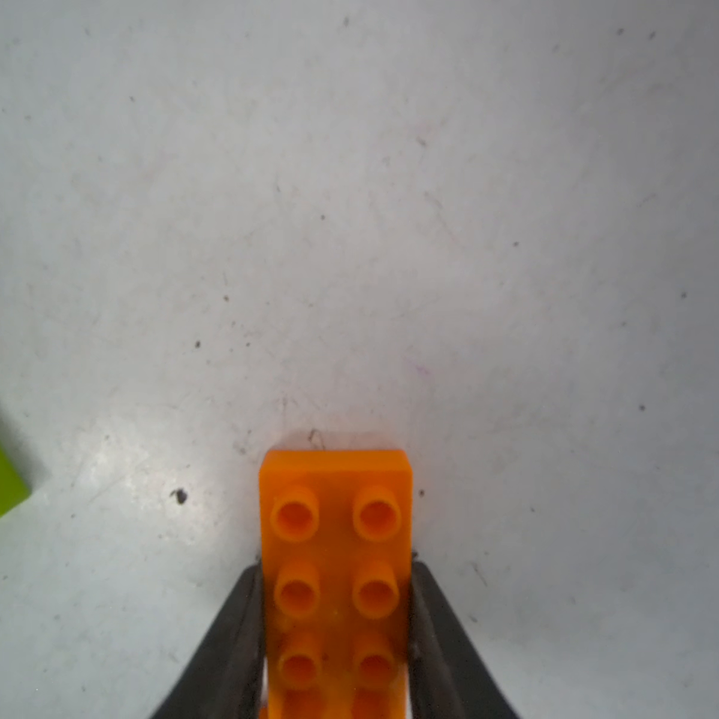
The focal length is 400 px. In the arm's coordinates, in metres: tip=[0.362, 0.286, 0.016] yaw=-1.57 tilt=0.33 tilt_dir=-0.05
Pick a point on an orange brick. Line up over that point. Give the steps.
Orange brick: pixel (334, 528)
Going straight down, the gripper lands at: (341, 589)
Gap right in the image ≈ -0.002 m
Gap up in the image ≈ 0.020 m
Image right, in the arm's axes = (cos(yaw), sin(yaw)) = (cos(-1.57), sin(-1.57)) = (0.001, -1.000)
Image up, in the arm's axes = (-sin(yaw), cos(yaw)) = (1.000, 0.001)
Move = gap right · image right + gap up · image up = -0.002 · (0.001, -1.000) + 0.020 · (1.000, 0.001) = (0.020, 0.002) m
New position = tip + move = (0.362, 0.286) + (0.020, 0.002) = (0.382, 0.288) m
Length of the move = √(0.020² + 0.002²) = 0.02010 m
Lined up already (within 0.02 m)? 0.02010 ≥ 0.02, so no
